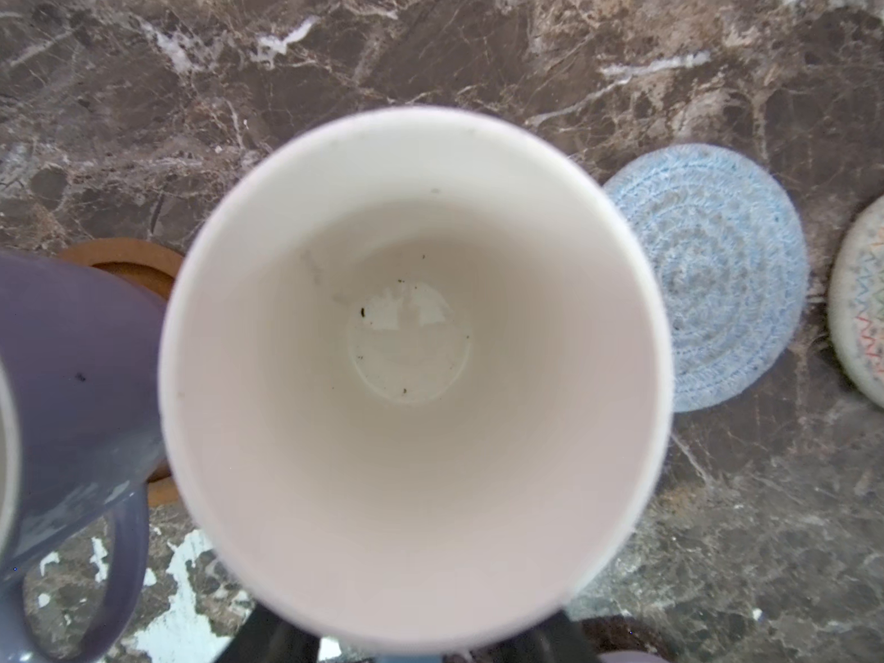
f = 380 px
(1) How far to go forward till I'm level with the grey-blue coaster seen at (x=712, y=217)? Reply in plain English.
Solution: 10.1 centimeters forward.
(2) alignment move for the grey-blue coaster seen at (x=712, y=217)? Reply in plain English.
Solution: The offset is 13.3 centimeters to the right and 5.7 centimeters up.
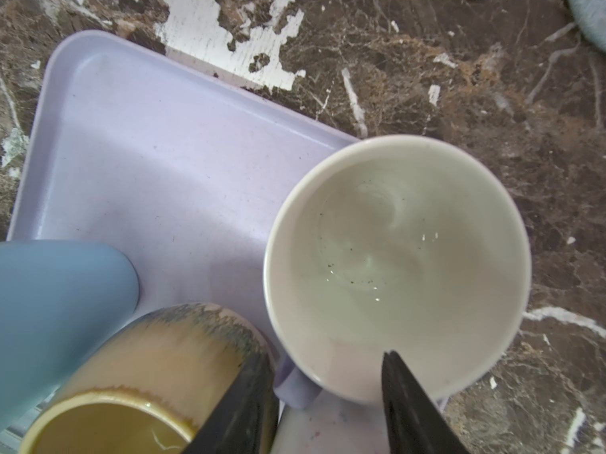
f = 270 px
(3) How far to go forward till I'm level with the light blue cup seen at (x=35, y=300)? Reply in plain English.
Solution: 3.3 centimeters forward.
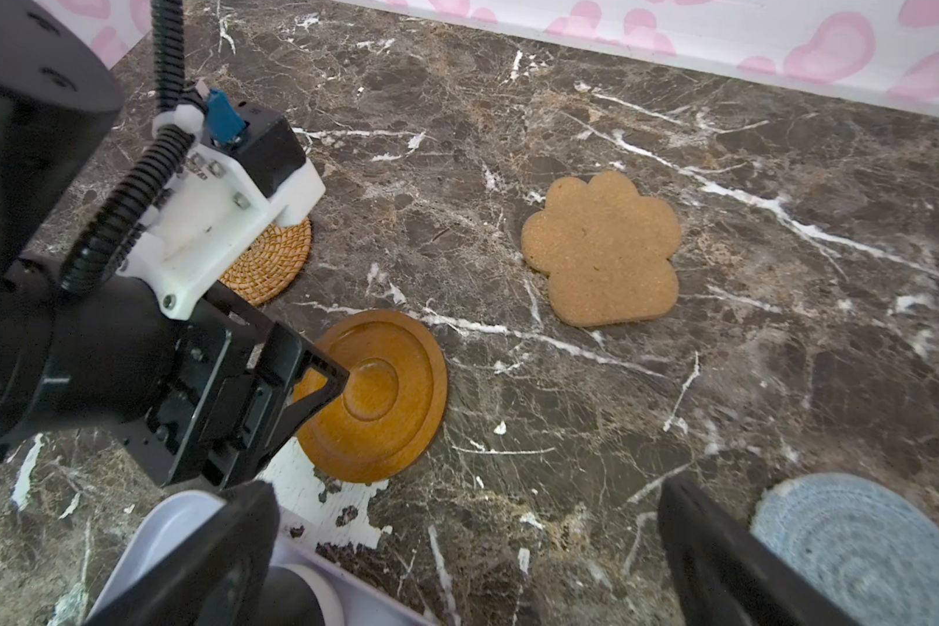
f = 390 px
(4) How far to go forward till I'm level with the grey-blue coaster seen at (x=840, y=527)? Reply in plain English.
Solution: 6.8 centimeters forward.
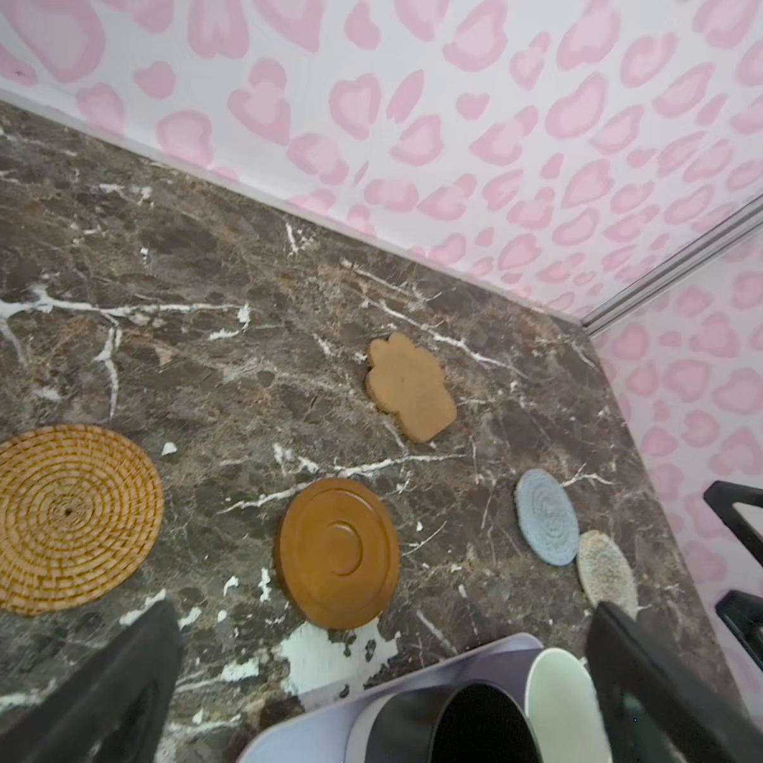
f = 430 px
(5) How far to go forward till I'm level with the woven rattan coaster seen at (x=54, y=520)? Reply in plain English.
Solution: 13.7 centimeters forward.
